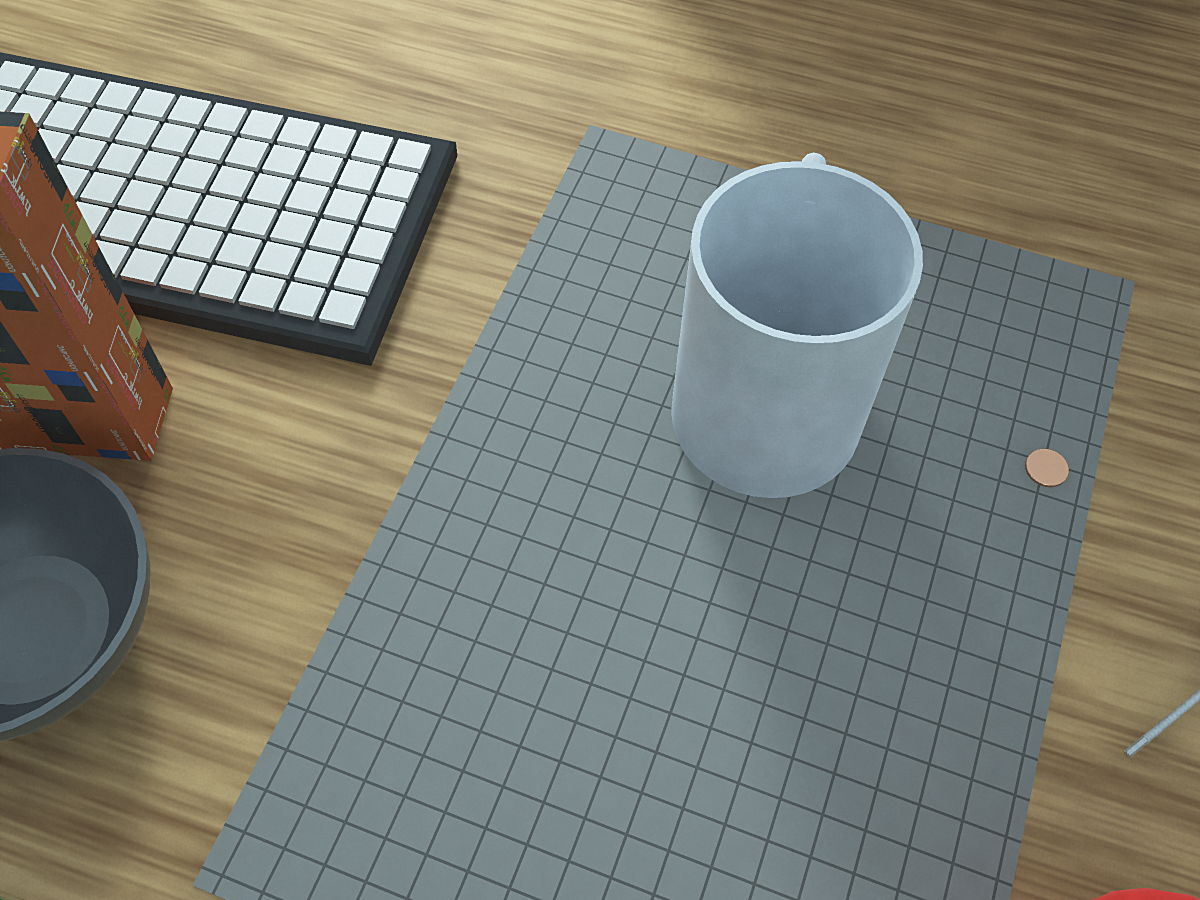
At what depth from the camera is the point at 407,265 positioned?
578 mm

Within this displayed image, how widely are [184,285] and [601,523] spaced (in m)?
0.218

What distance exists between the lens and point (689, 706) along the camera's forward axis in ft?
1.582

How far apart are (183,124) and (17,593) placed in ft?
0.811

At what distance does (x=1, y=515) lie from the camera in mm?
500

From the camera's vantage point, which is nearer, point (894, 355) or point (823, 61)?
point (894, 355)

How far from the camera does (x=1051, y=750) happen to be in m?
0.476

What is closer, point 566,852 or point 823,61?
point 566,852

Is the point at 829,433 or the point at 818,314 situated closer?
the point at 829,433

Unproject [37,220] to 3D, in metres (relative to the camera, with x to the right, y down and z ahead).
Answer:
(-0.189, -0.077, 0.419)

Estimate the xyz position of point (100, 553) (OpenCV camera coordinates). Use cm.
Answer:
(-20.1, 4.2, 50.0)

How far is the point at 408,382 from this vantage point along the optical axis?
55.6 centimetres

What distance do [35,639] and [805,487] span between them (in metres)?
0.316

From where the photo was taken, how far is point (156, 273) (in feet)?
1.848

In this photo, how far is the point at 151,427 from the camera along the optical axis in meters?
0.531

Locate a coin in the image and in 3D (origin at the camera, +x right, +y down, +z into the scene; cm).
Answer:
(1046, 468), at (19.2, 0.8, 53.5)

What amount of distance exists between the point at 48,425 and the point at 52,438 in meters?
0.011

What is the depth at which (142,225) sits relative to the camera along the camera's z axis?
57.8cm
